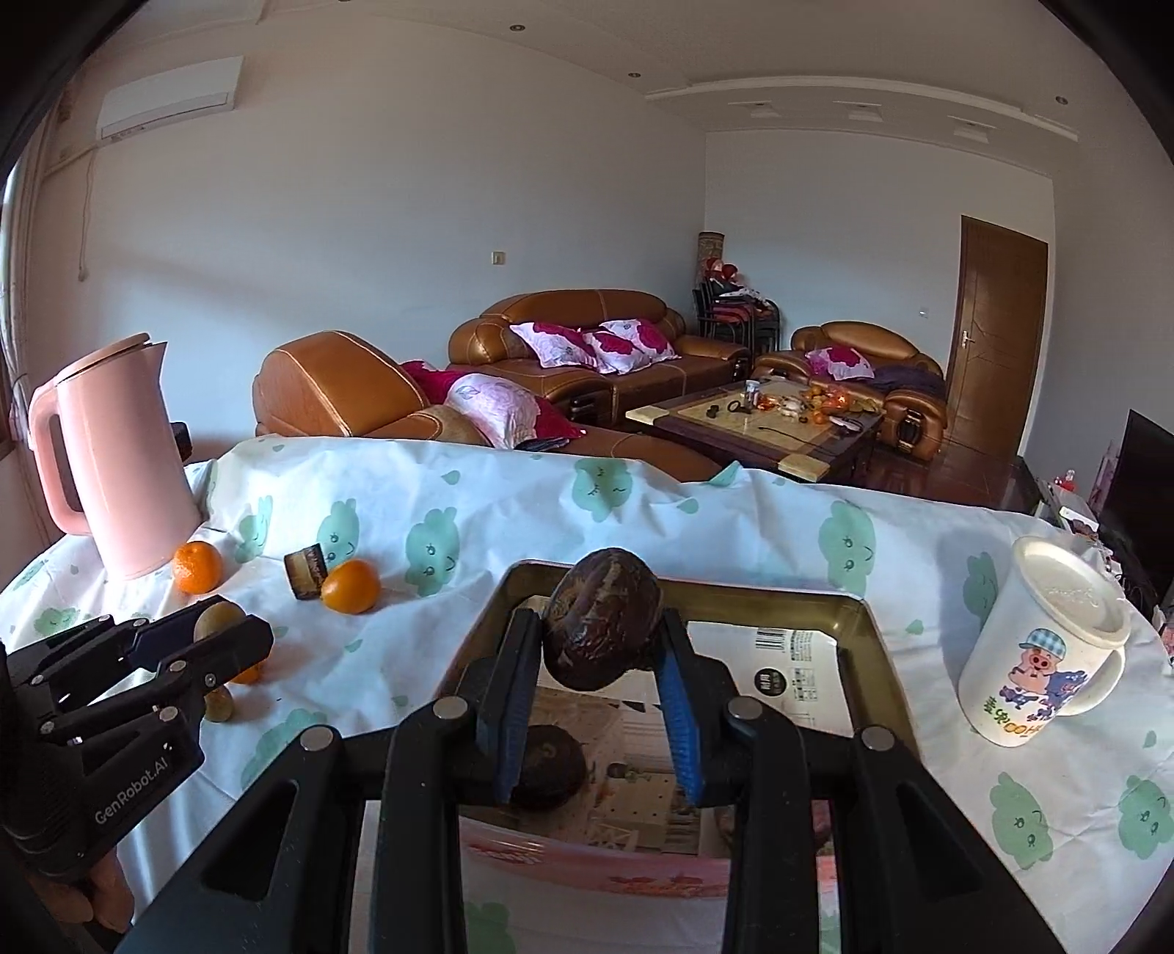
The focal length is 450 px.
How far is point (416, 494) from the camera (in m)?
0.314
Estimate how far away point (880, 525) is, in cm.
26.1
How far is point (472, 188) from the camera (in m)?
2.192
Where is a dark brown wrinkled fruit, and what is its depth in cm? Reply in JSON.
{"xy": [601, 617], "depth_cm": 9.9}
